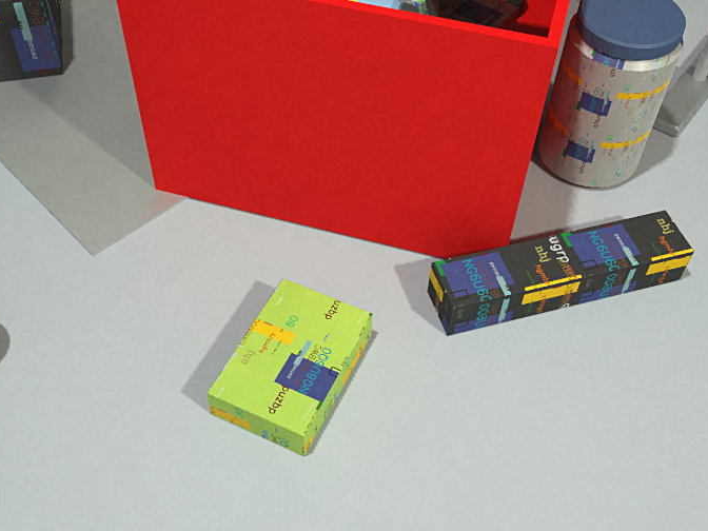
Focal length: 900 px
<question>Tell me the distance between the jar seen at (610, 87) and the surface at (613, 13). Measure in centimeters.</question>
<answer>5.6</answer>
<question>Is it the case that the surface at (109, 83) is closer to the camera than the surface at (660, 277)? Return a boolean.</question>
<answer>False</answer>
<question>Which is farther away in this picture, the jar seen at (610, 87) or the surface at (543, 96)?</question>
<answer>jar seen at (610, 87)</answer>
<question>Depth to the box seen at (291, 366), please. Measure in centimeters.</question>
<answer>62.8</answer>
